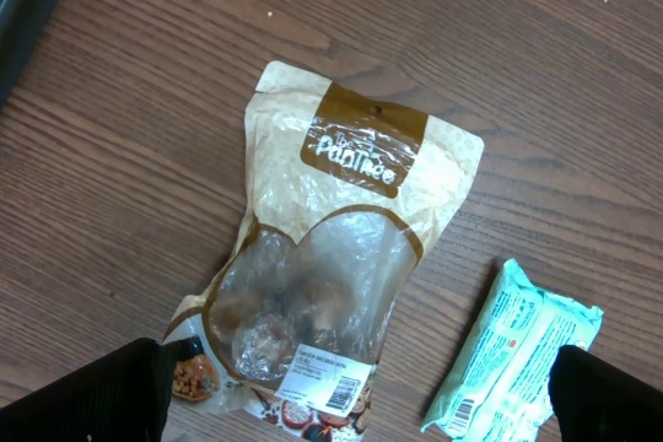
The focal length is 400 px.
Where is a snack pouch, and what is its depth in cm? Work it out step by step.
Pixel: (362, 166)
Edge pixels: (261, 418), (375, 101)
Size in pixels = sqrt((375 - 261)^2 + (418 - 101)^2) = 337 px
Actual size ≈ 21.0 cm
Distance from the camera = focal length * actual size / size in pixels = 400 * 21.0 / 337 = 24.9 cm
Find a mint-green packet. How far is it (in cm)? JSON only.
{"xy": [491, 407], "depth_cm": 26.3}
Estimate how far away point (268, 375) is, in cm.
22.8
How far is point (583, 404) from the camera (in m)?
0.083
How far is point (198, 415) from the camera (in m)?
0.266
